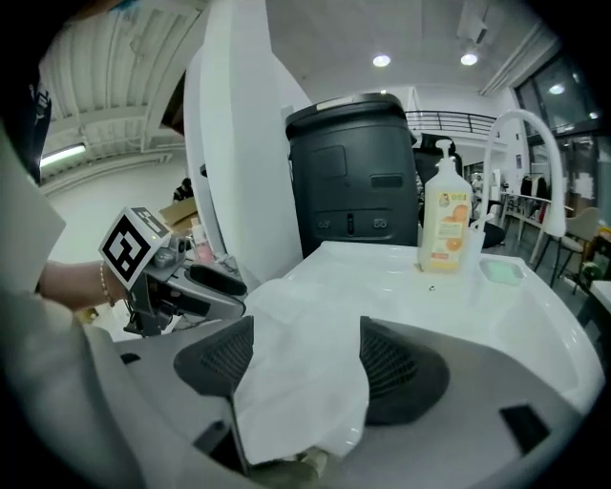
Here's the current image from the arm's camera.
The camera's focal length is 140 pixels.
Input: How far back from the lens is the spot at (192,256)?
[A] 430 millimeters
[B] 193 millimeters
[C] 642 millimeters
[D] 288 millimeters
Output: C
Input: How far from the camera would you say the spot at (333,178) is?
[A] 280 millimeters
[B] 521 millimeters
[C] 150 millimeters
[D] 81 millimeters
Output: B
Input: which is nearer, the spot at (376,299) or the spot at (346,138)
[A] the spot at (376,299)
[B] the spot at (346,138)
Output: A
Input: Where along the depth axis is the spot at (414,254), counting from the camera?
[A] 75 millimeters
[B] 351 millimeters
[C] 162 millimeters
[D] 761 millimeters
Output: B
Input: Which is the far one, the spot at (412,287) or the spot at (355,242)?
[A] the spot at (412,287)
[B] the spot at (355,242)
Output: B
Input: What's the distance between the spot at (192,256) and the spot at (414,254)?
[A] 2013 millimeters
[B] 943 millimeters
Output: B
